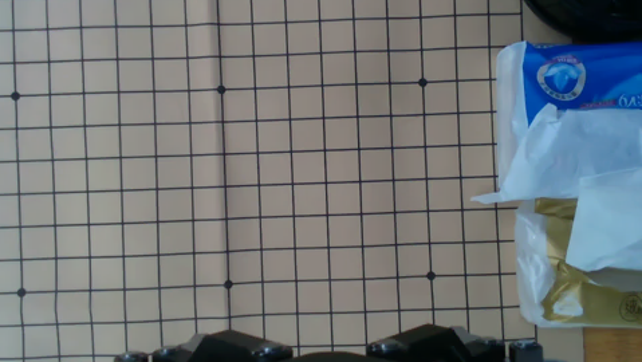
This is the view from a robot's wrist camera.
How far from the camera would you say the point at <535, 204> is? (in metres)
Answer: About 0.388 metres.
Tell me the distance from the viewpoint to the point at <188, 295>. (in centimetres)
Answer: Approximately 42.4 centimetres.
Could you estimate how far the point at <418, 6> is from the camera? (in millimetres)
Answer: Somewhere near 417 millimetres.
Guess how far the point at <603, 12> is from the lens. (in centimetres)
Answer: About 37.4 centimetres.
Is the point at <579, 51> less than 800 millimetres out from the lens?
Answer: Yes.
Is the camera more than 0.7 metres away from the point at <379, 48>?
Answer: No.
